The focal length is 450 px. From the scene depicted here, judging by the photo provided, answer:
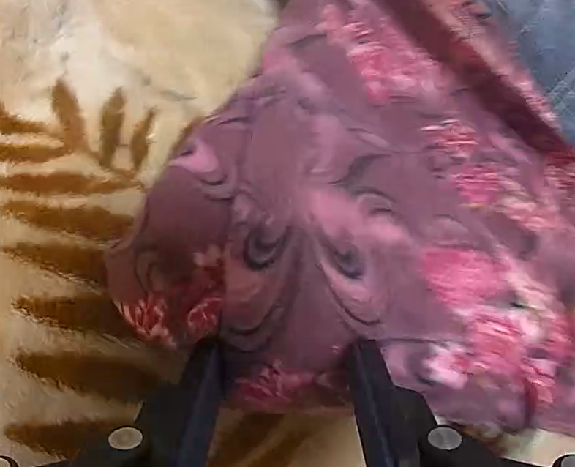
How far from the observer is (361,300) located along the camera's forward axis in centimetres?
11.7

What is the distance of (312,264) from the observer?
0.116 meters

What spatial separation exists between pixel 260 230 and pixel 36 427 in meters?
0.081

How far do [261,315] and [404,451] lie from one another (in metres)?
0.051

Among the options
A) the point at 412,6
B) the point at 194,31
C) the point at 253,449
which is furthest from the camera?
the point at 412,6

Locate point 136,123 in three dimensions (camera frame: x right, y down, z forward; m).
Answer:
(-0.051, -0.038, 0.144)

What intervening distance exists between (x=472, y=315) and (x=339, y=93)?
3.68 inches

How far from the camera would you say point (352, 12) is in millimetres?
203

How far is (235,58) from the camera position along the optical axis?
18.3 centimetres

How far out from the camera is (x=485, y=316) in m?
0.133

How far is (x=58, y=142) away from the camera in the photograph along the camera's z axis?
12.5cm

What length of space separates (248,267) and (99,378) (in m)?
0.052

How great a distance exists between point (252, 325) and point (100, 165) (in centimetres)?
7.0

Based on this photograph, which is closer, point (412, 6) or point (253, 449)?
point (253, 449)

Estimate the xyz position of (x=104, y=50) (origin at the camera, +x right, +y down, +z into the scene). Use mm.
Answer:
(-67, -67, 144)

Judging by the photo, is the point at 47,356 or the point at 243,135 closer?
the point at 47,356

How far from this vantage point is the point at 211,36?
18.0 centimetres

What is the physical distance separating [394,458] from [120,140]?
122mm

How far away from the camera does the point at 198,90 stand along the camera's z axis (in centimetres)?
16.5

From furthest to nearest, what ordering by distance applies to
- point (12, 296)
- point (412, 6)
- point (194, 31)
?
point (412, 6) → point (194, 31) → point (12, 296)

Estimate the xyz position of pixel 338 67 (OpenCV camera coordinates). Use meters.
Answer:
(0.021, -0.068, 0.174)

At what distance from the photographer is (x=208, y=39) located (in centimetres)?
17.8

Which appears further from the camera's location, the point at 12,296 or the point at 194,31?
the point at 194,31
